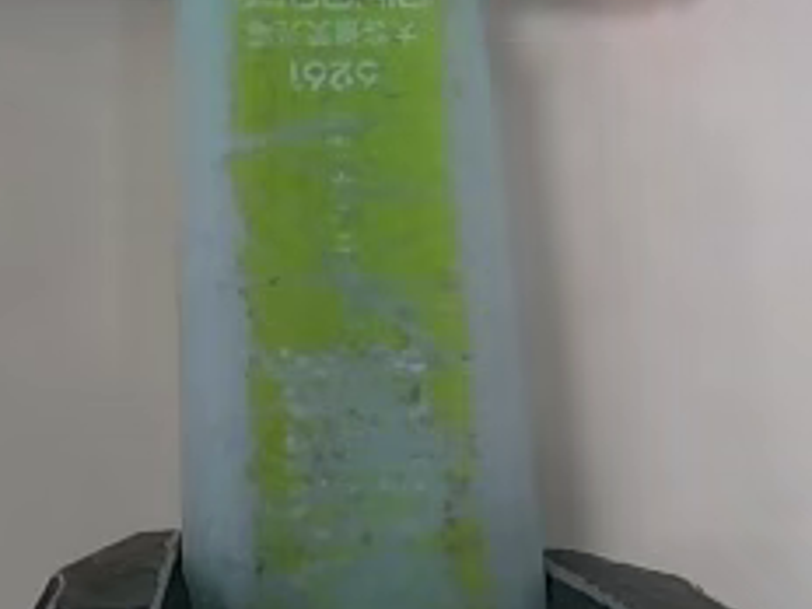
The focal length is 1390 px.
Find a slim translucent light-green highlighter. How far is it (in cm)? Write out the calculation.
Location: (369, 474)
Edge pixels: (191, 593), (544, 584)
Span in the image = sqrt((544 - 191)^2 + (593 - 584)^2) = 353 px
Real span ≈ 2.2 cm
Distance from the camera = focal length * real span / span in the image = 1390 * 2.2 / 353 = 8.7 cm
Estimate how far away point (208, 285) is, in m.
0.095
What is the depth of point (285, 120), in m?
0.099
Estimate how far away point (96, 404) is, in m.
0.110
